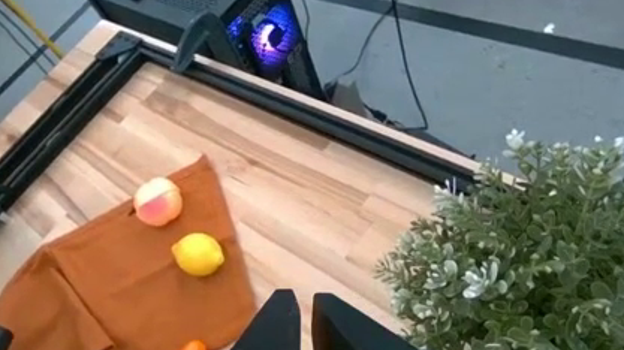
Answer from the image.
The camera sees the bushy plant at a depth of 8.2 inches.
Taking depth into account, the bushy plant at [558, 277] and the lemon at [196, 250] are 13.0 inches apart.
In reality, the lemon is 1.8 inches wide.
